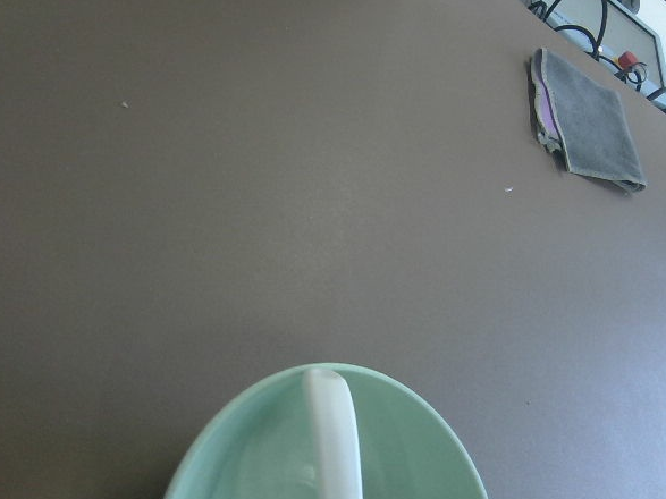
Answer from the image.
(1) Which of these two is further from the camera: the spot at (418, 103), the spot at (235, 463)?
Solution: I think the spot at (418, 103).
(2) Estimate depth: the spot at (152, 404). Measure in cm.
Solution: The camera is 21.9 cm from the spot at (152, 404).
(3) Depth-wise, how much farther is the spot at (617, 2) than the spot at (335, 35)? Measure in cm.
Solution: The spot at (617, 2) sits 55.2 cm further back.
(4) How far off is the spot at (440, 442) from whoever took this picture? Measure in cm.
Solution: The camera is 21.4 cm from the spot at (440, 442).
(5) Range to the spot at (357, 152)? Measure in cm.
Solution: Estimated at 33.8 cm.
